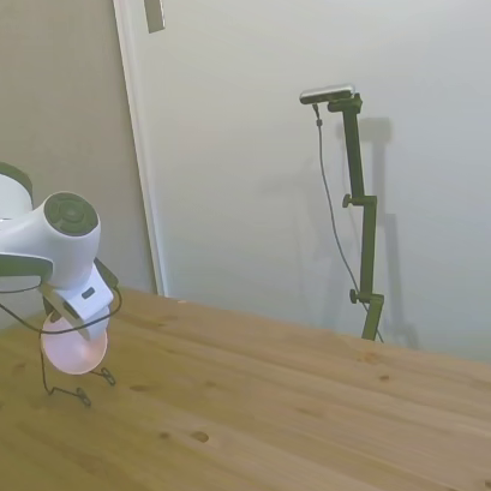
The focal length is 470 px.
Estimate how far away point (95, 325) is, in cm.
72.4
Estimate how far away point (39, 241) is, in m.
0.586
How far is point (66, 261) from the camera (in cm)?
61.6
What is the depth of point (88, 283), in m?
0.708
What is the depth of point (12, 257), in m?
0.583
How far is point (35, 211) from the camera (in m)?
0.593
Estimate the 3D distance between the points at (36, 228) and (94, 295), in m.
0.167
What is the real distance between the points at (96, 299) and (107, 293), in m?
0.021
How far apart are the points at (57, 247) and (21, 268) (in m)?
0.051
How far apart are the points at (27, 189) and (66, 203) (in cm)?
9.4
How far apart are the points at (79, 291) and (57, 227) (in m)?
0.150
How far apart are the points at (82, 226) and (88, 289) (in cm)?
14.6
